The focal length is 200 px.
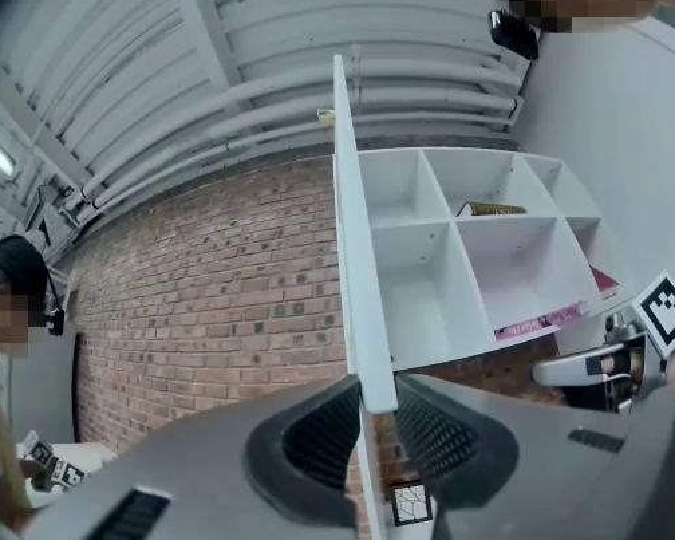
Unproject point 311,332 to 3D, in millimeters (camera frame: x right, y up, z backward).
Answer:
(-97, -224, -709)

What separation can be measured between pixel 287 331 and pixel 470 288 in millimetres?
616

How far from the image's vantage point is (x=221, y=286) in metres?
0.863

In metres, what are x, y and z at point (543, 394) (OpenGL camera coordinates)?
(0.727, -0.458, -0.427)

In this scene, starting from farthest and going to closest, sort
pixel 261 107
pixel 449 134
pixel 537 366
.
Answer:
pixel 449 134
pixel 261 107
pixel 537 366

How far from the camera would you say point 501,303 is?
551mm

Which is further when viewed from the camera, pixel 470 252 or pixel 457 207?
pixel 457 207

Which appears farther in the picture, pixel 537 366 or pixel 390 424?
pixel 390 424

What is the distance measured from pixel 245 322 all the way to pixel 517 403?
85.4 centimetres

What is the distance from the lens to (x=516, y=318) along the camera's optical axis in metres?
0.519

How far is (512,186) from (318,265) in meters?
0.851

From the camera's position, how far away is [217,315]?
804 millimetres

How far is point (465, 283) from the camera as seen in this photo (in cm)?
40.9

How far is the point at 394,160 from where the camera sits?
62.4cm

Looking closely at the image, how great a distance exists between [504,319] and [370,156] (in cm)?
71.6

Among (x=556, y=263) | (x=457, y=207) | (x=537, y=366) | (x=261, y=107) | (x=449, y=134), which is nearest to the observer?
(x=537, y=366)

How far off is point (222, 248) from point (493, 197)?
1289mm

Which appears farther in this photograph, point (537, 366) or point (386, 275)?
point (386, 275)

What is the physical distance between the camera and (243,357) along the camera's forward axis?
0.712 m

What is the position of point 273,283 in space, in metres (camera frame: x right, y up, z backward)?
(-0.259, -0.053, -0.821)

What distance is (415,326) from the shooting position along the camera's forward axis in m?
0.578

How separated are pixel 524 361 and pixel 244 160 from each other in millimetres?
1867

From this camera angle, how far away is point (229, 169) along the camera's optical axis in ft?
4.130
